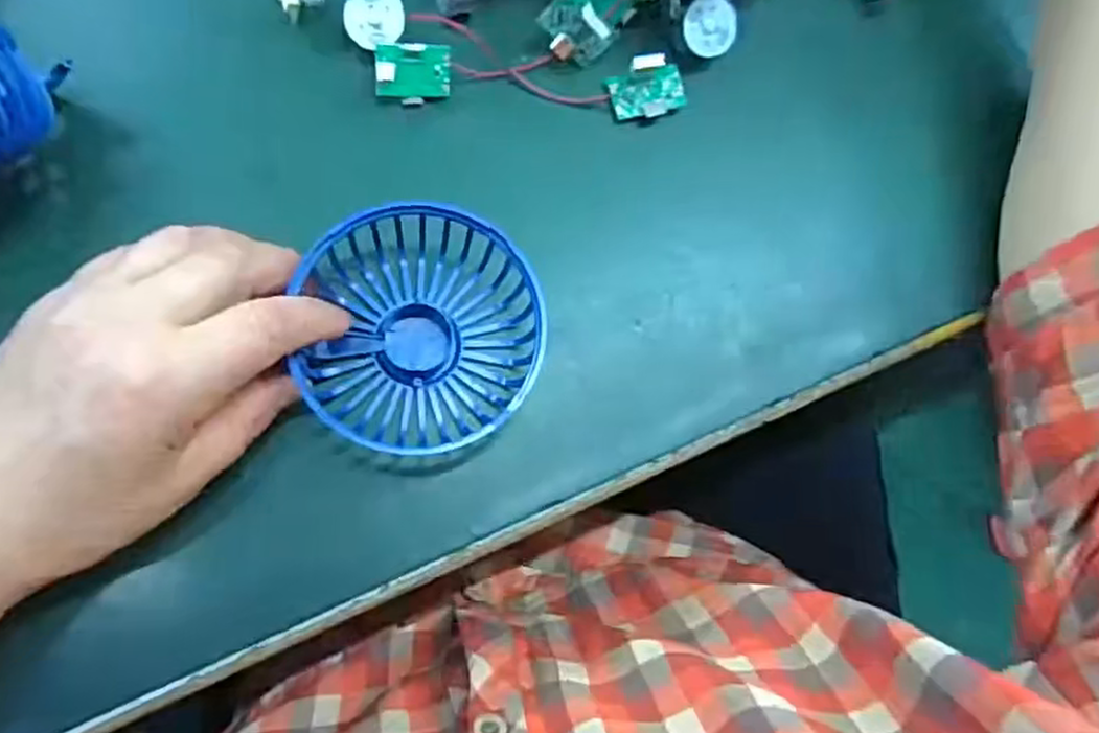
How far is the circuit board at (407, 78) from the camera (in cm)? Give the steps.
Edge pixels: (374, 74), (451, 74)
Real span ≈ 3.1 cm
Apparent span = 451 - 374 = 77 px
Focal length ≈ 770 px
Distance = focal length · real span / apparent span = 770 · 3.1 / 77 = 31.0 cm
